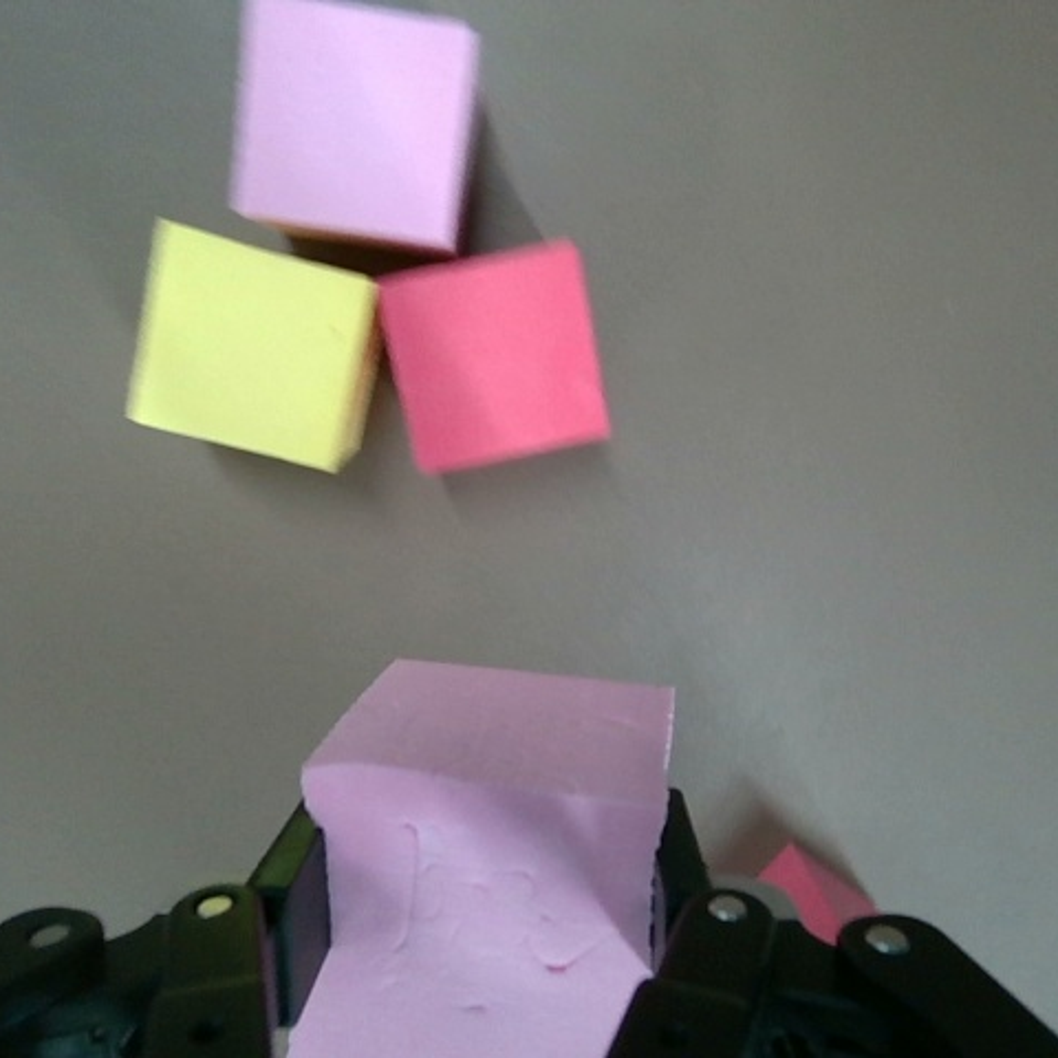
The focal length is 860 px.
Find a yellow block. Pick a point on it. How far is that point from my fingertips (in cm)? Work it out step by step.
Where the fingertips would meet: at (493, 861), depth ≈ 16.4 cm
Yellow block: at (258, 347), depth ≈ 25.5 cm
Ahead = object depth - fingertip depth = 25.5 - 16.4 = 9.1 cm
Right of the fingertips ≈ -7.6 cm
Down from the fingertips ≈ -11.9 cm
Straight-line distance = √(ahead² + right² + down²) = √(9.1² + (-7.6)² + (-11.9)²) = 16.8 cm
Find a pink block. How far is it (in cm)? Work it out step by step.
Pixel: (355, 98)
Opposite edges: (239, 106), (470, 139)
Size in pixels = √((470 - 239)² + (139 - 106)²) = 233 px
Real size ≈ 6.6 cm
Distance from the camera = focal length × real size / size in pixels = 860 × 6.6 / 233 = 24.4 cm
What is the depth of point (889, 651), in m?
0.365
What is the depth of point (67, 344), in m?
0.306
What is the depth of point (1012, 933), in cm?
40.9
